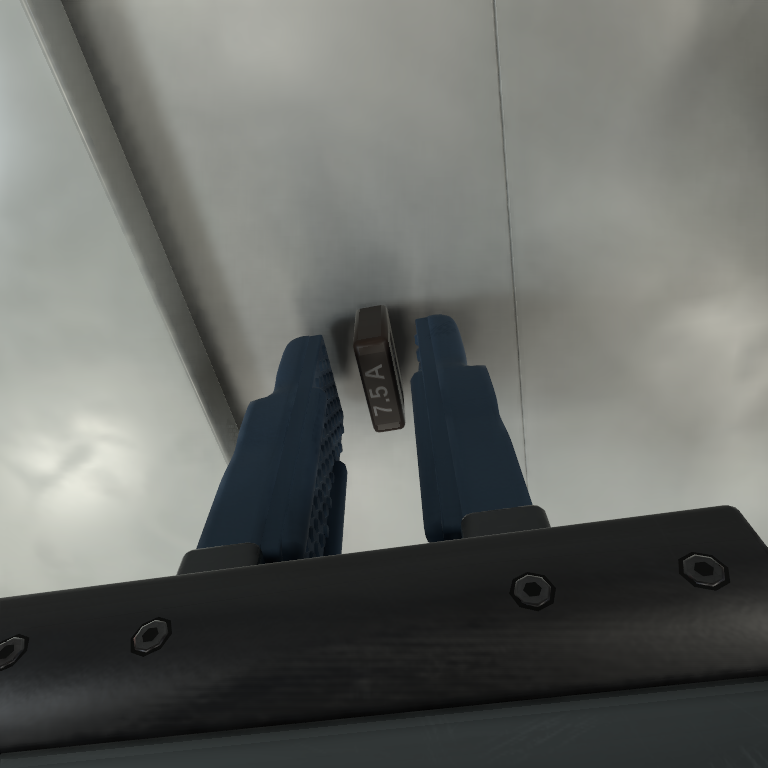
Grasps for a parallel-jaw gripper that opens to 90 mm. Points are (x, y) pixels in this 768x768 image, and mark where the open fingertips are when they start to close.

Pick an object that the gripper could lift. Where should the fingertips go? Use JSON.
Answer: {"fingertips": [[325, 366], [436, 347]]}

